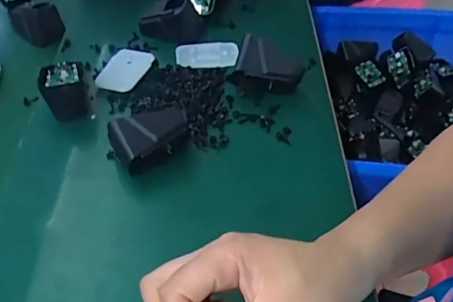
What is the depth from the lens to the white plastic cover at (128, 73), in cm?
49.8
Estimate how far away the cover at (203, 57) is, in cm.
52.7
